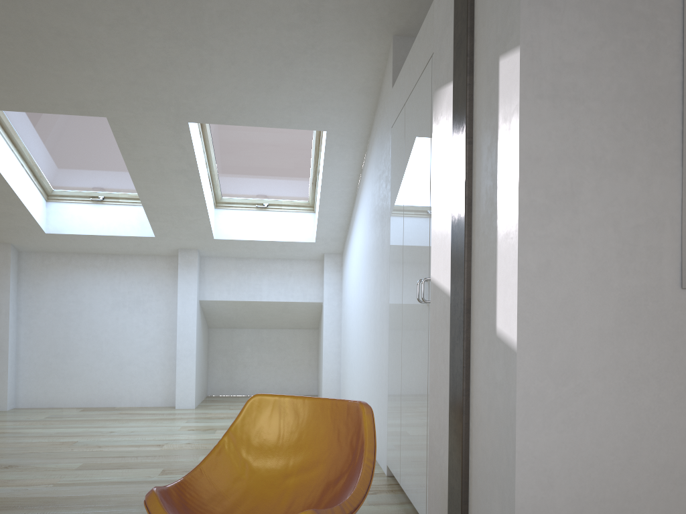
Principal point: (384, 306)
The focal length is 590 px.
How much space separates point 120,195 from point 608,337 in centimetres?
582

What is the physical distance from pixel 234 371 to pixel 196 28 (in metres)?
4.56

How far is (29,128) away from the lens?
5.09 m

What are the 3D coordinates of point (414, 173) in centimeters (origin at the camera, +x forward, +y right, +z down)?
(312, 16, -70)

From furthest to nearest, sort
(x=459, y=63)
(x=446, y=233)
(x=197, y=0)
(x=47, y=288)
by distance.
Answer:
(x=47, y=288) → (x=197, y=0) → (x=446, y=233) → (x=459, y=63)

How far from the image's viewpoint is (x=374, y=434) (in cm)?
208

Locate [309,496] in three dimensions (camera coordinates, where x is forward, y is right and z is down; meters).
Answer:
(2.10, -0.26, 0.67)

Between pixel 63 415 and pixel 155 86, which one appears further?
pixel 63 415

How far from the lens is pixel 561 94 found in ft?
4.33

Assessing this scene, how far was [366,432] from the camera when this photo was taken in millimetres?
2064

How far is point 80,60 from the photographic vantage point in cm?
393

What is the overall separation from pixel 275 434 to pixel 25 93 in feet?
11.4

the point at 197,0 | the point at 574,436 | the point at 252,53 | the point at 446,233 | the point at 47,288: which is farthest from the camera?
the point at 47,288

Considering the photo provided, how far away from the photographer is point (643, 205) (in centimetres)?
135

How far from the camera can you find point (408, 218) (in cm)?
326

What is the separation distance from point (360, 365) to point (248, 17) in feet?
9.15

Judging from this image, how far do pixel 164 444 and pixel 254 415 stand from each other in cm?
273

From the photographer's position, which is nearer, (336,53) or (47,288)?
(336,53)

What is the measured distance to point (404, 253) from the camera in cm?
335

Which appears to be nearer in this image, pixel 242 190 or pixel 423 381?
pixel 423 381

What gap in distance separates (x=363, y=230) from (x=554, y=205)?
3810mm

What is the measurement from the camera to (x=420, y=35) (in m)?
3.03

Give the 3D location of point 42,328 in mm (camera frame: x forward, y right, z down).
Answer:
(6313, -3627, 234)
